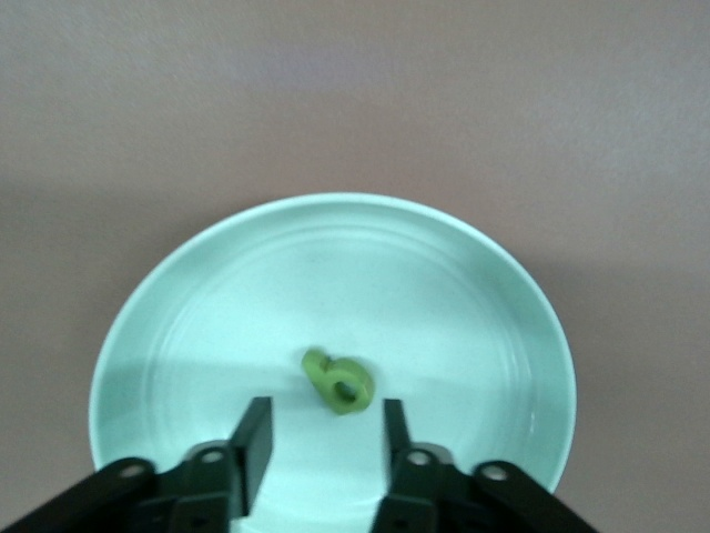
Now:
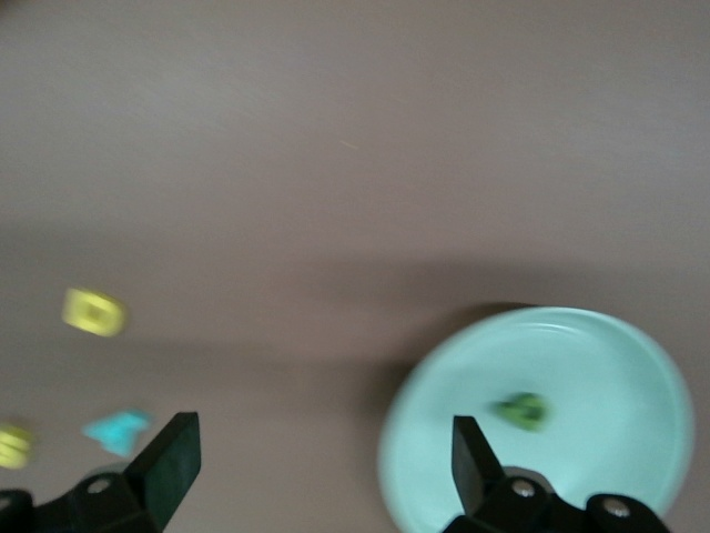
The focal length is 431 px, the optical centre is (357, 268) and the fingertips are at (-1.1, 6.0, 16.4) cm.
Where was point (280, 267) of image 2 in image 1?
out of view
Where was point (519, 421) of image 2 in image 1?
[333, 402]
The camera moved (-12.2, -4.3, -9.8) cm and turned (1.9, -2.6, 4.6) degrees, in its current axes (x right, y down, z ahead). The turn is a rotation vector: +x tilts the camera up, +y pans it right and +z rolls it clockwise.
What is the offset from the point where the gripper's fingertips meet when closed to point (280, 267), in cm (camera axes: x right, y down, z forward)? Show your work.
In image 1: out of view, so can't triangulate
Depth by eye ≈ 27.2 cm
Right of the camera = (x - centre x) * depth / focal length = (280 - 357) * 27.2 / 431 = -4.9 cm
Down from the camera = (y - centre y) * depth / focal length = (267 - 268) * 27.2 / 431 = -0.1 cm
From the fingertips = (right, down, depth) - fingertips = (-4.9, -0.1, 27.2) - (-1.1, 6.0, 16.4) = (-3.8, -6.1, 10.8) cm
Between the fingers? no
